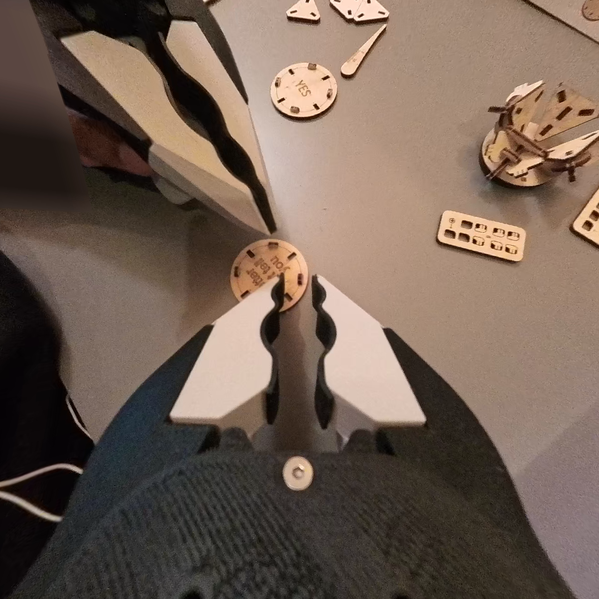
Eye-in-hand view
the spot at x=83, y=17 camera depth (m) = 0.09
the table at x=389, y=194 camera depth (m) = 0.18
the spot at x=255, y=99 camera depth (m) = 0.20
